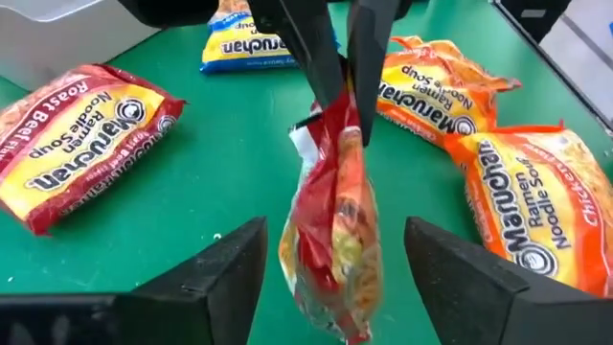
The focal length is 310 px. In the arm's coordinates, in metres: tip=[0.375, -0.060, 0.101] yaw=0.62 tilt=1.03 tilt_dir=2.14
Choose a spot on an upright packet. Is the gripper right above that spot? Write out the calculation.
Upright packet: pixel (335, 226)
Where the gripper would land: (337, 229)
Error right in the picture ≈ -0.002 m
Error up in the picture ≈ -0.007 m
Picture right, in the arm's axes = (cos(yaw), sin(yaw)) = (cos(0.62), sin(0.62)) = (0.814, 0.581)
Picture up, in the arm's axes = (-sin(yaw), cos(yaw)) = (-0.581, 0.814)
Move = error right · picture right + error up · picture up = -0.002 · (0.814, 0.581) + (-0.007) · (-0.581, 0.814) = (0.002, -0.007) m
New position = tip + move = (0.375, -0.060) + (0.002, -0.007) = (0.377, -0.067) m
Length of the move = √(0.002² + (-0.007)²) = 0.007 m
Lined up (within 0.02 m)? 0.007 < 0.02, so yes
